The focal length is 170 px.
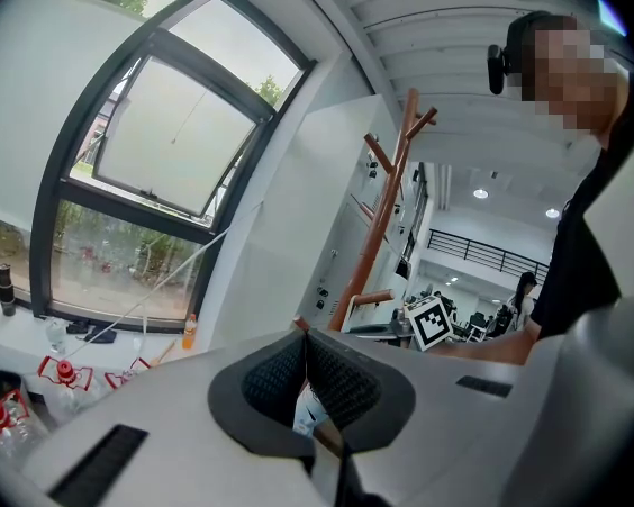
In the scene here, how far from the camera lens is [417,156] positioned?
68.22 inches

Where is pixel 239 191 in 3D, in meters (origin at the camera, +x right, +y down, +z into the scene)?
(-0.457, -0.371, 0.918)

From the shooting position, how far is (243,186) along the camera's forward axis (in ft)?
3.022

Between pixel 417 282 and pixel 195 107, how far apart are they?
788.9 centimetres

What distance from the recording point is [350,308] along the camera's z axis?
333 millimetres

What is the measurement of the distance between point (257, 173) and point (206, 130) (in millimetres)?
452

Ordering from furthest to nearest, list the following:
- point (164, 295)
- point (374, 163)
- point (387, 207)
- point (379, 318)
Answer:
point (379, 318), point (164, 295), point (374, 163), point (387, 207)

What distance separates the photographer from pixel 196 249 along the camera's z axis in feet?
3.132

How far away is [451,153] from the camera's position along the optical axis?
4.866 ft

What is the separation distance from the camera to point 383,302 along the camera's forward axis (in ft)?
4.317

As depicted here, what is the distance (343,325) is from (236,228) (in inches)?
30.66

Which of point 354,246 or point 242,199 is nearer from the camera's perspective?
point 354,246

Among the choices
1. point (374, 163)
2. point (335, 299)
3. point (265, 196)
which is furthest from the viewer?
point (265, 196)

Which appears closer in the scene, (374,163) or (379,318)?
(374,163)

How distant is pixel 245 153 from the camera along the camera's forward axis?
0.894m

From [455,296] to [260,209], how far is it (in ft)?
24.705

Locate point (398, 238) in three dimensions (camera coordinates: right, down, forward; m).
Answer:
(0.550, -0.096, 1.093)

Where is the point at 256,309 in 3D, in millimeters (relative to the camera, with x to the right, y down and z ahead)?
(-228, 217, 610)

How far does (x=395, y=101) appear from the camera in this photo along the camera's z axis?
4.403ft

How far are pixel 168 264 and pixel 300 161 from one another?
1013 mm

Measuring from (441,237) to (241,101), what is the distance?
7.443m

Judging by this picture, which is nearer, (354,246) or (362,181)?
(362,181)

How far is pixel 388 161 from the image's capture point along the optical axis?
335 millimetres
